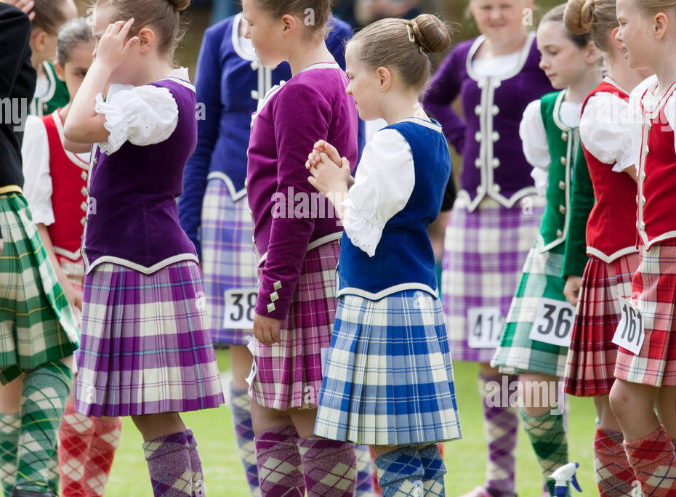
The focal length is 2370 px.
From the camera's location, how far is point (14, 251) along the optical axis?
21.4 feet

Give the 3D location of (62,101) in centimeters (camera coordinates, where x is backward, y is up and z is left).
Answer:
(-826, 51, 96)

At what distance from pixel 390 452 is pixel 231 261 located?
199cm

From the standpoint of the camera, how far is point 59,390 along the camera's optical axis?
262 inches

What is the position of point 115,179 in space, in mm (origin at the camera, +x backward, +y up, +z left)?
(-5732, 168, 539)

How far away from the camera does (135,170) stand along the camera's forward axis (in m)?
5.71

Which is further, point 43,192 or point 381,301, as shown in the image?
point 43,192

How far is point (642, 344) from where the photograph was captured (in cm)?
551

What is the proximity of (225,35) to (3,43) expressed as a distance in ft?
4.37

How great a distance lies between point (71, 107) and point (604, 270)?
1.46 m

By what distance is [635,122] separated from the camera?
5.71 meters

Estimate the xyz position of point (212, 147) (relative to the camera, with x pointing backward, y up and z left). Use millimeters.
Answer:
(-7592, 323, 402)

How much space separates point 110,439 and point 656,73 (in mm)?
2407

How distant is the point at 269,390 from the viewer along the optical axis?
581 centimetres

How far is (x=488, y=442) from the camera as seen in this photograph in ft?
26.2

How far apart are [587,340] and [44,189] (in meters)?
1.96

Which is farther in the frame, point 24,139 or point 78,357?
point 24,139

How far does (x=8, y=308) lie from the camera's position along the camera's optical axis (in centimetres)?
656

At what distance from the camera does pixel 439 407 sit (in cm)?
540

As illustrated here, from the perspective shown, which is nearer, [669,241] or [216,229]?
[669,241]

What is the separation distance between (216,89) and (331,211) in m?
1.79
